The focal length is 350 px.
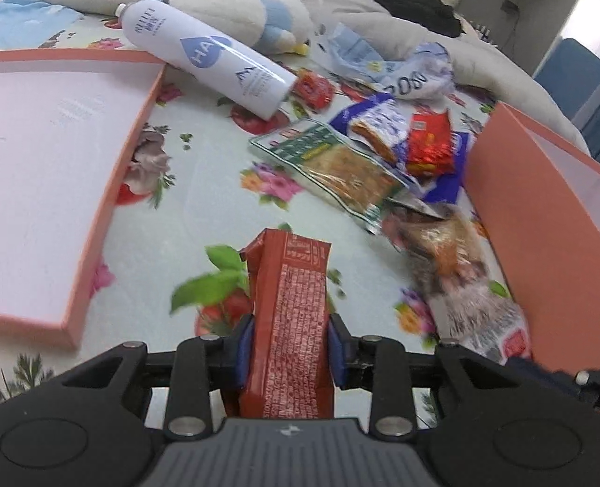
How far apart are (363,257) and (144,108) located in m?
0.231

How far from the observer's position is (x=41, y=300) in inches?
6.73

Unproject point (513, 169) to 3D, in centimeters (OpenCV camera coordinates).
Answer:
(22.8, -7.8, 31.8)

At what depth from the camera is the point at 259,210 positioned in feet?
0.904

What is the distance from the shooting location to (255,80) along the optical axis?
0.313 metres

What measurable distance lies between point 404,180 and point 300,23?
0.274 metres

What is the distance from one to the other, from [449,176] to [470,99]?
445mm

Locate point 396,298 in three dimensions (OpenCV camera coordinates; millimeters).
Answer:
(74, 42, 259)

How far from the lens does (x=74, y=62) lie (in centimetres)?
32.0

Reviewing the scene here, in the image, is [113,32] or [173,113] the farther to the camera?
[113,32]

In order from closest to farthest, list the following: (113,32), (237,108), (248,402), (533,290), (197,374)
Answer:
(197,374) < (248,402) < (533,290) < (237,108) < (113,32)

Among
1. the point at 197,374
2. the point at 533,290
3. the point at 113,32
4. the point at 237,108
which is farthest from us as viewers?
the point at 113,32

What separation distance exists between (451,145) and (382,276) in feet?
0.633

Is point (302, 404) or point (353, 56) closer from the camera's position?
point (302, 404)

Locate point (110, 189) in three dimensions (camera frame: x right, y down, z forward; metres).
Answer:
(-0.128, -0.037, 0.212)

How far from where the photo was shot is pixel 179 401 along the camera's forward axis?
68mm

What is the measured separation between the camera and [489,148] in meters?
0.359

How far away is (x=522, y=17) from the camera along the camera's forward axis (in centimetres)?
144.3

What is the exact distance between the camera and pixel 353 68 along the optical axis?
17.90 inches

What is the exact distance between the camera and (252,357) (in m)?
0.122

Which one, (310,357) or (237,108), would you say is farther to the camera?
(237,108)

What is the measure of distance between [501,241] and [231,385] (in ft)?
1.085

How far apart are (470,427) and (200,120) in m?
0.344
